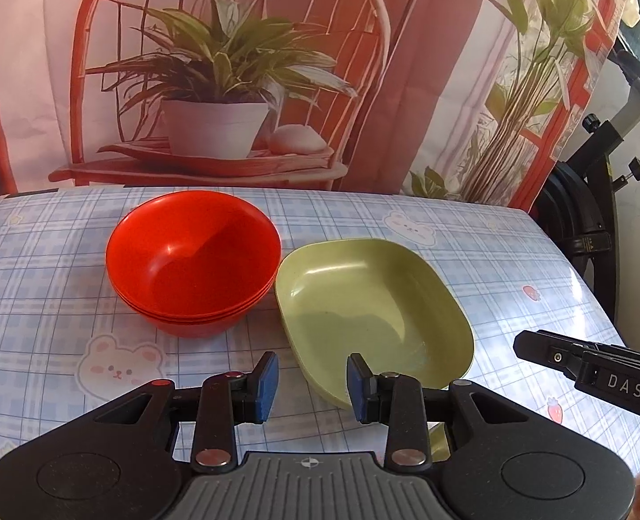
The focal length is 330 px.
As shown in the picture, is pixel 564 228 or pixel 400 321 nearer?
pixel 400 321

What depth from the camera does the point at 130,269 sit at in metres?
0.206

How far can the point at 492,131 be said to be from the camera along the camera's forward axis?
0.529 metres

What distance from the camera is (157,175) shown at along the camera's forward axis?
1.423 feet

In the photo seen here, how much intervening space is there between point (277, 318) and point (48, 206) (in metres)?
0.295

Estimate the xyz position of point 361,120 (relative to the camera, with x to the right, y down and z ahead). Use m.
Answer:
(0.064, -0.214, 0.478)

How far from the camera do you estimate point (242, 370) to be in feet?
0.710

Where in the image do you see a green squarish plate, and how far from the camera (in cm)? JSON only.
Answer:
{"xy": [370, 309], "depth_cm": 28.0}

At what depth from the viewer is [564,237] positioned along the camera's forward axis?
0.694 meters

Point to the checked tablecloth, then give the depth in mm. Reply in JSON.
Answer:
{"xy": [51, 292], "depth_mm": 211}

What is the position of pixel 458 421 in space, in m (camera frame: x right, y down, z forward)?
(0.037, 0.042, 0.074)

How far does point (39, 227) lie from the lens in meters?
0.253

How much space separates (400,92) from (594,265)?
2.124 ft

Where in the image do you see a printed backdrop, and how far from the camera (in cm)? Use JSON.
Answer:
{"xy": [272, 92], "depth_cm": 40.0}

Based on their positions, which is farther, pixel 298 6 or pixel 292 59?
pixel 292 59

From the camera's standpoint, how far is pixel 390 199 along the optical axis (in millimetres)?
435

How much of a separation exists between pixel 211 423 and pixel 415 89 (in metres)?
0.516

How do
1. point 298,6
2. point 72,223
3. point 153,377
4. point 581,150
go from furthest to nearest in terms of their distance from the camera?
point 581,150 > point 298,6 > point 72,223 > point 153,377

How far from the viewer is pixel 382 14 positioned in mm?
343

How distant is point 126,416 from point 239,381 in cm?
3.7
